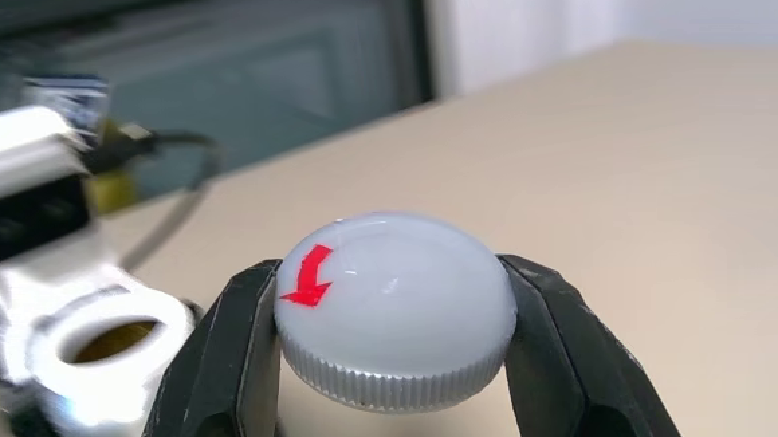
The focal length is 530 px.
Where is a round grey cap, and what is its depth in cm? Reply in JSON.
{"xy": [396, 306], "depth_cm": 10.9}
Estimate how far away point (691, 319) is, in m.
0.38
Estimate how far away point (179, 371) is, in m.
0.09
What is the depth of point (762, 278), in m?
0.41
